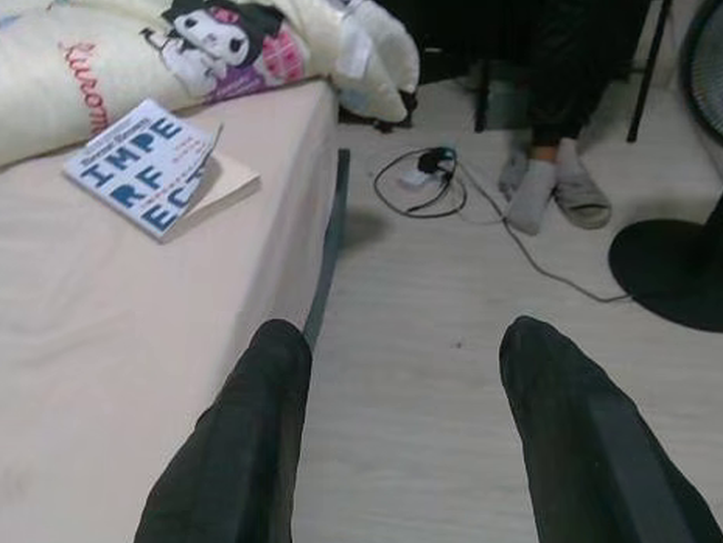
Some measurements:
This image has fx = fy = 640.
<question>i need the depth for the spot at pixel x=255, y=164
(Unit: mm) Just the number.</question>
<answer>770</answer>
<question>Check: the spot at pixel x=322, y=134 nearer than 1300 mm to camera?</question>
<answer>yes</answer>
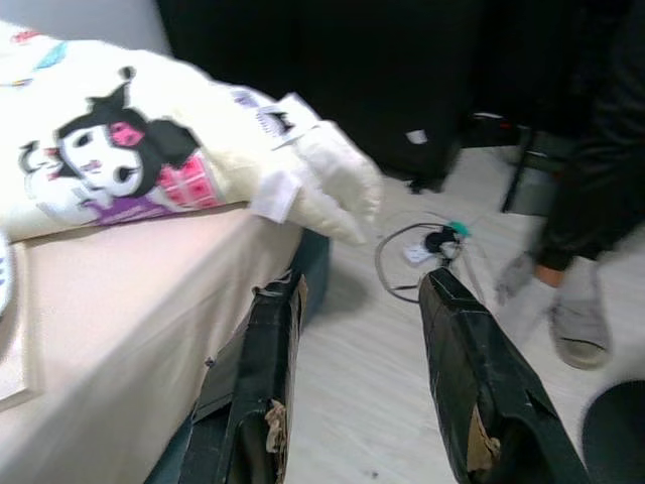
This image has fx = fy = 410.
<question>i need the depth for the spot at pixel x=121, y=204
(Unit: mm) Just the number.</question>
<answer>476</answer>
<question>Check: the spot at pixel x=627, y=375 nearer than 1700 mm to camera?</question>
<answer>yes</answer>
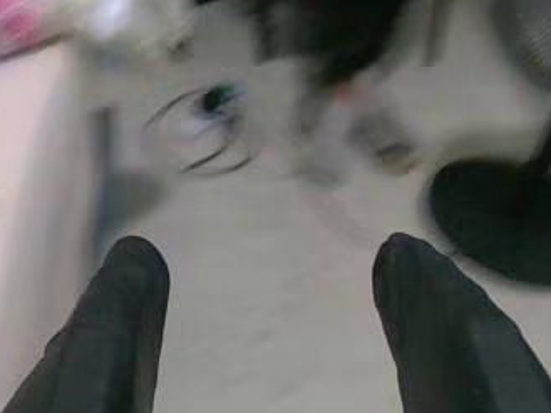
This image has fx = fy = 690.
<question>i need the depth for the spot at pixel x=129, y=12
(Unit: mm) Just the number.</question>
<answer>791</answer>
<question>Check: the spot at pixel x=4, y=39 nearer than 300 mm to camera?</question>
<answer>no</answer>
